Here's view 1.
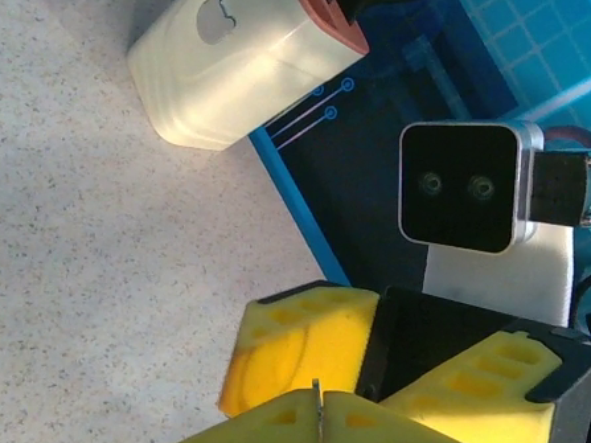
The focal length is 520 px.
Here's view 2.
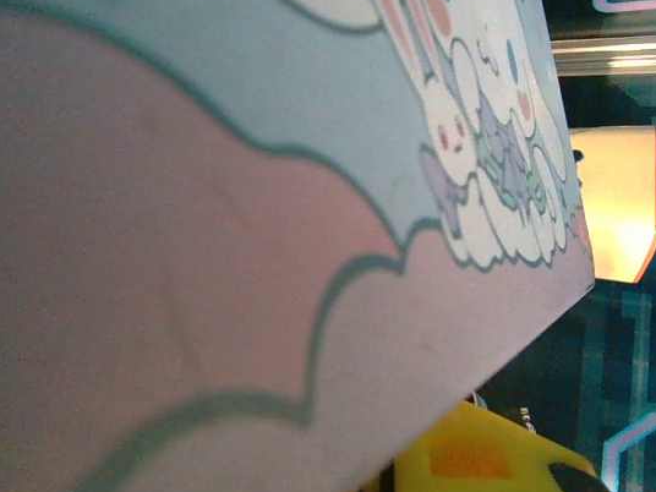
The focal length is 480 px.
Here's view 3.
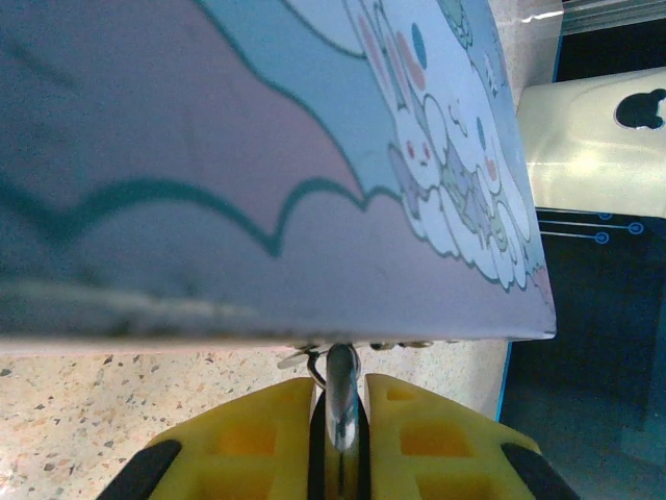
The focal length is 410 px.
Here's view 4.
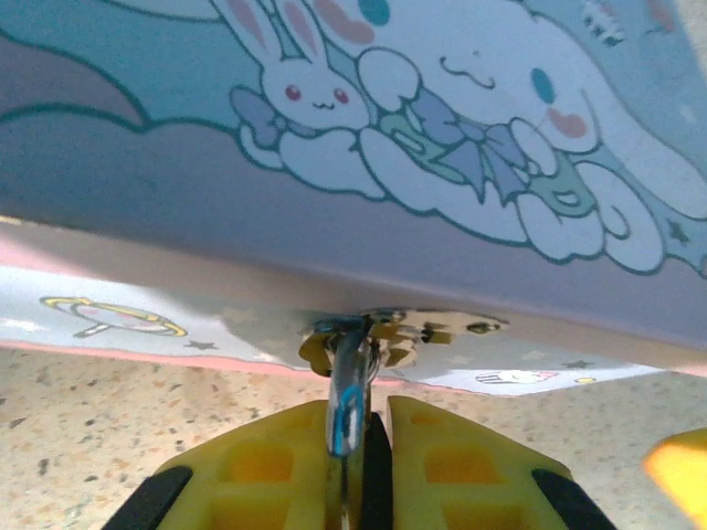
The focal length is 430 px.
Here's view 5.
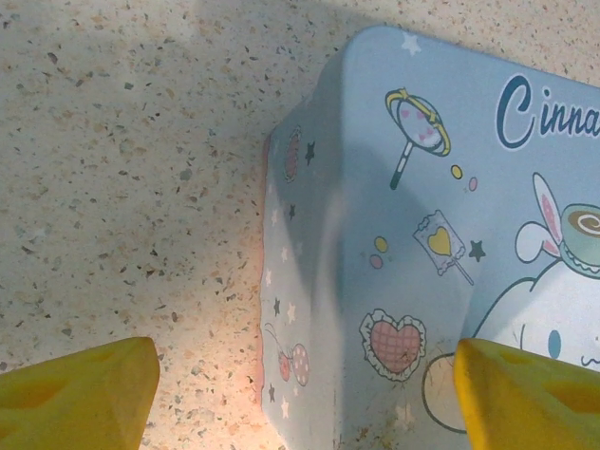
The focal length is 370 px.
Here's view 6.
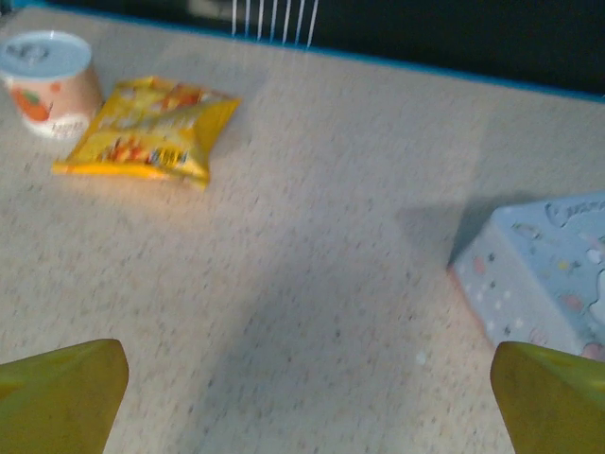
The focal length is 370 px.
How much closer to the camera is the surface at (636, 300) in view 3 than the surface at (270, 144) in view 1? 16.8 cm
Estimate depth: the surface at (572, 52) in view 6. around 55.4 cm
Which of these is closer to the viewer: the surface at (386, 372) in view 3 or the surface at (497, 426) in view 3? the surface at (497, 426) in view 3
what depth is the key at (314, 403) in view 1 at around 8.3 cm
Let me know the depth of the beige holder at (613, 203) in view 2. around 41.5 cm
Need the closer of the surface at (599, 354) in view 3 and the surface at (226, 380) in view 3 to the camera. the surface at (226, 380) in view 3
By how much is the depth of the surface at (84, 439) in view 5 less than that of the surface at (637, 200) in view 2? 34.3 cm
